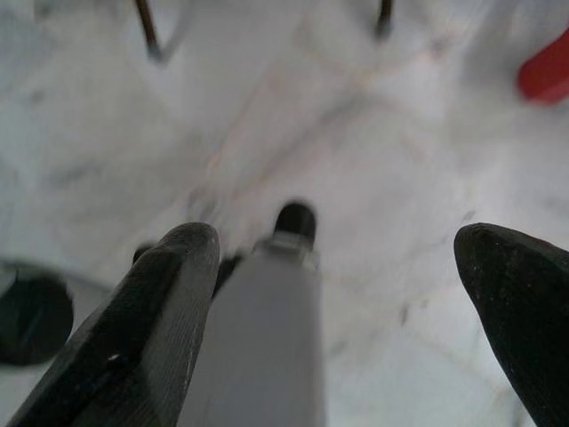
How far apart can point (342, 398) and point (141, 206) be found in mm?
520

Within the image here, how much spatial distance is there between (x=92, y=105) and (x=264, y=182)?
35.9cm

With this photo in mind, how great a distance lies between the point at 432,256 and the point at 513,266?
600 millimetres

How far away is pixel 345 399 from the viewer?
0.659 metres

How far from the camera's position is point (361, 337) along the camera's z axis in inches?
25.59

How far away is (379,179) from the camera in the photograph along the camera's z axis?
2.079ft

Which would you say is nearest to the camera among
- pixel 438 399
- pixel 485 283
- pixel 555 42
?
pixel 485 283

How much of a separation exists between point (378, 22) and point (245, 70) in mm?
246

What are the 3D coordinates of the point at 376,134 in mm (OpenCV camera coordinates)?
(173, -127, 631)

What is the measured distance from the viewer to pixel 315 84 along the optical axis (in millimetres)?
636

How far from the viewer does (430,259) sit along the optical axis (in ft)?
2.064

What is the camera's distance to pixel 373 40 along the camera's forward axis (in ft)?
2.047

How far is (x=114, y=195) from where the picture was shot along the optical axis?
0.683 m

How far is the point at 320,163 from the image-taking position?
0.643 metres

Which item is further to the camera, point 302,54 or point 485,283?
point 302,54

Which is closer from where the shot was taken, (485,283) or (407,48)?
(485,283)

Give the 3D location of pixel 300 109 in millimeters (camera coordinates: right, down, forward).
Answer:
(39, -173, 641)

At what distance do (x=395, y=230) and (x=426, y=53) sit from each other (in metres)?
0.314

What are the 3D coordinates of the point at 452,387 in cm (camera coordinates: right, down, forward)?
(31.5, 32.7, 63.6)

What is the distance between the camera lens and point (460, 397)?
0.636 m

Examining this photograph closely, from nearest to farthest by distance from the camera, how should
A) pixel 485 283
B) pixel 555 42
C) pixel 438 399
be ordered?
pixel 485 283, pixel 555 42, pixel 438 399

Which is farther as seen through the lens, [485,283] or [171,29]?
[171,29]

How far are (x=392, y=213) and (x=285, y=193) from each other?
0.194m
